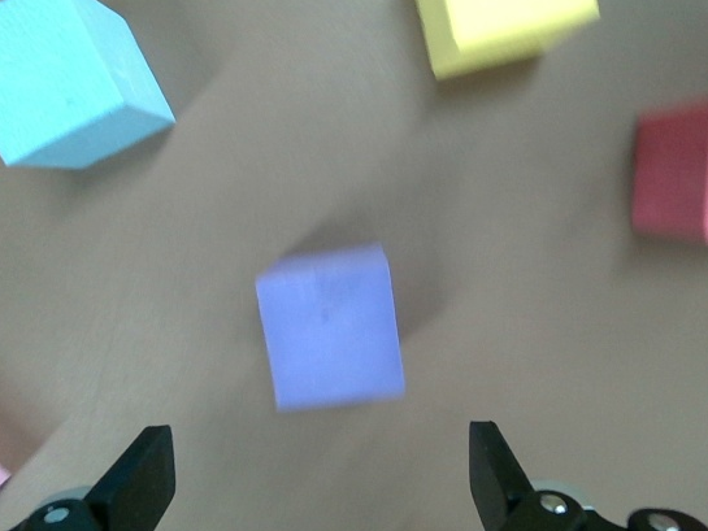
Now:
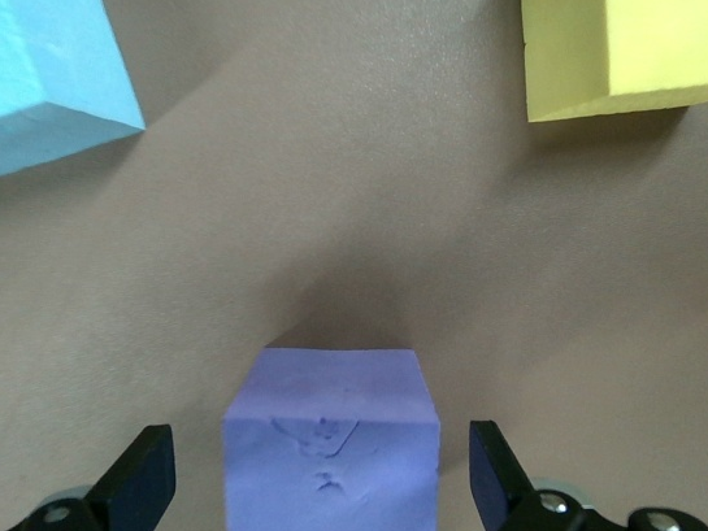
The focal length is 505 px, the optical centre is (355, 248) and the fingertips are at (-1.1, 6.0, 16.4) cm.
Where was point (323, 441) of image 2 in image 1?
[319, 290]
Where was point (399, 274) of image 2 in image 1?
[361, 193]
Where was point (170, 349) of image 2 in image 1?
[214, 270]
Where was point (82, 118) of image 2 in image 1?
[141, 116]
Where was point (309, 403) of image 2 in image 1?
[309, 272]
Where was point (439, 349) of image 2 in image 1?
[397, 240]
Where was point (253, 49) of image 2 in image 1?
[240, 56]
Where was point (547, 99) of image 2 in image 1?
[437, 59]
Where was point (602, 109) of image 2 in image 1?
[475, 62]
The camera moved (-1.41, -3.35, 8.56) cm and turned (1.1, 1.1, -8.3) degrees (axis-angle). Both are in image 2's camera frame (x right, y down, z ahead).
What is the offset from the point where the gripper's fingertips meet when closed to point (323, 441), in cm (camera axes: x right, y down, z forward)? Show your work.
Match in image 1: (319, 290)
Lens distortion: small
Without the rotation = (319, 290) rotated by (-1.1, -1.1, 8.3) degrees = (303, 293)
Parallax in y = 293 − 441 = -148 px
Pixels from centre = 293 − 248 = 45 px
Depth = (focal length × move down − pixels from centre × move ahead) ÷ parallax = (505 × (-3.35) − 45 × 8.56) ÷ (-148) = (-1691.75 − 385.2) ÷ (-148) = -2076.95 ÷ (-148) = 14.0 cm
Right of the camera = (x − centre x) × depth ÷ focal length = (323 − 355) × 14.0 ÷ 505 = -0.9 cm
Down from the camera = (y − centre y) × depth ÷ focal length = (441 − 248) × 14.0 ÷ 505 = 5.4 cm
From the fingertips = (right, down, depth) − fingertips = (-0.9, 5.4, 14.0) − (-1.1, 6.0, 16.4) = (0.2, -0.6, -2.4) cm
Between the fingers? yes
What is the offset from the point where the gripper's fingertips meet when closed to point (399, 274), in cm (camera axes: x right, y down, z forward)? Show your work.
Match in image 1: (361, 193)
Lens distortion: small
Without the rotation = (361, 193) rotated by (-1.1, -1.1, 8.3) degrees = (358, 204)
Parallax in y = 204 − 274 = -70 px
Pixels from centre = 204 − 248 = -44 px
Depth = (focal length × move down − pixels from centre × move ahead) ÷ parallax = (505 × (-3.35) − (-44) × 8.56) ÷ (-70) = (-1691.75 − (-376.64)) ÷ (-70) = -1315.11 ÷ (-70) = 18.8 cm
Right of the camera = (x − centre x) × depth ÷ focal length = (399 − 355) × 18.8 ÷ 505 = 1.6 cm
Down from the camera = (y − centre y) × depth ÷ focal length = (274 − 248) × 18.8 ÷ 505 = 1.0 cm
From the fingertips = (right, down, depth) − fingertips = (1.6, 1.0, 18.8) − (-1.1, 6.0, 16.4) = (2.7, -5.0, 2.4) cm
Between the fingers? no
